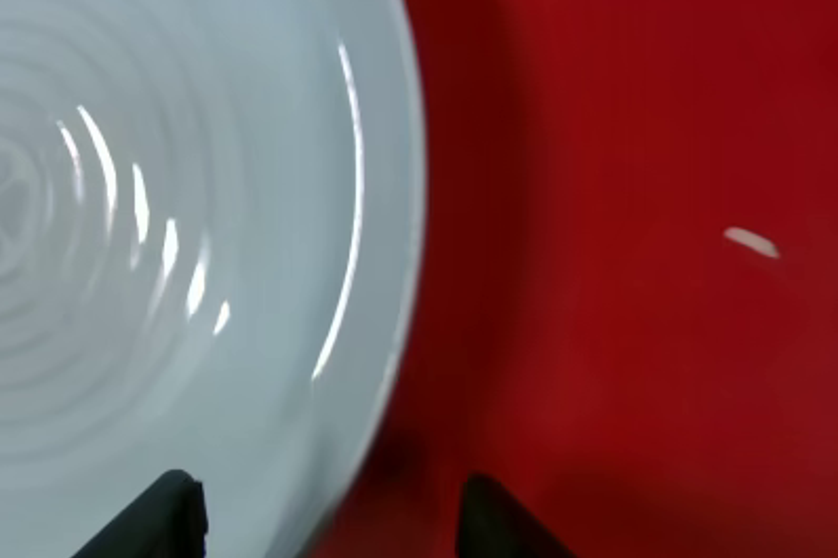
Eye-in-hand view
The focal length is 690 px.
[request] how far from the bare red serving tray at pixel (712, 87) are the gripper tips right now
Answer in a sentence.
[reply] From the end effector fingertips to the bare red serving tray at pixel (712, 87) it is 3 inches.
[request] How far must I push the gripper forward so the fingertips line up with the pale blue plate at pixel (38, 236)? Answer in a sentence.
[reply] Counting only the direction the gripper points, the pale blue plate at pixel (38, 236) is ahead of the jaw tips by 2 inches.
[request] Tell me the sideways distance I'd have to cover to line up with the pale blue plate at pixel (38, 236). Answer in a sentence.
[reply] In the left-right direction, the pale blue plate at pixel (38, 236) is displaced from the claw by 2 inches left.
